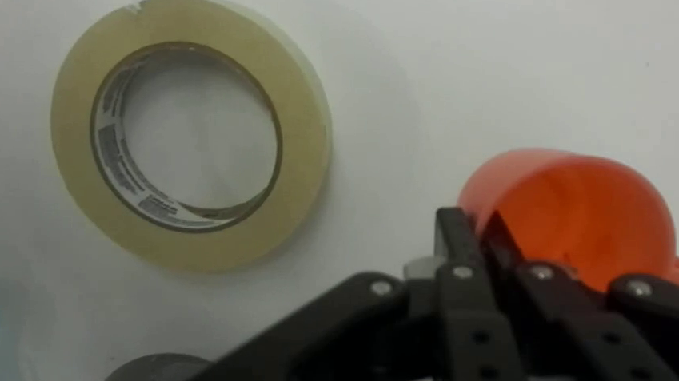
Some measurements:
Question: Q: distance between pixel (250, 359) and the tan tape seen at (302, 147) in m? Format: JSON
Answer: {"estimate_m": 0.152}

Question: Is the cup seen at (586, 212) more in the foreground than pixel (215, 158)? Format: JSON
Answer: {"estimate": true}

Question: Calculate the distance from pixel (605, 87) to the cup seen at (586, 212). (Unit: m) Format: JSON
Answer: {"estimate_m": 0.077}

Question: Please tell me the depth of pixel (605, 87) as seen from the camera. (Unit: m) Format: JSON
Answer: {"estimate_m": 0.247}

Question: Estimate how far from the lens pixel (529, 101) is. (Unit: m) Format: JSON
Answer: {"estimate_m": 0.252}

